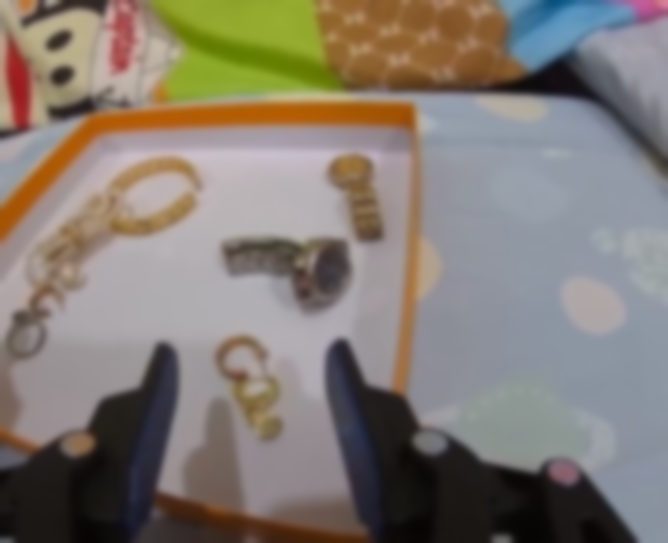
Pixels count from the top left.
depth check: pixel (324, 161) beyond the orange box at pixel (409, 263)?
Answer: Yes.
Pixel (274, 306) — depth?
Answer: 18.1 cm.
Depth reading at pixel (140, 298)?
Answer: 18.9 cm.
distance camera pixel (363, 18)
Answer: 33.0 cm.
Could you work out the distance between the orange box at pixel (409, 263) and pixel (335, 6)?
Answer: 26.9 cm.
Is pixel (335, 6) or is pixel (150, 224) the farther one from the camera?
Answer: Pixel (335, 6).
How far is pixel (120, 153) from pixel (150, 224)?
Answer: 8.8 cm.
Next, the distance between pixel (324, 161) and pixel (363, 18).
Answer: 16.9 cm.
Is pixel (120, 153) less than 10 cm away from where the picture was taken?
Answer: No.
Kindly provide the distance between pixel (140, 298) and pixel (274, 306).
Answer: 6.1 cm.
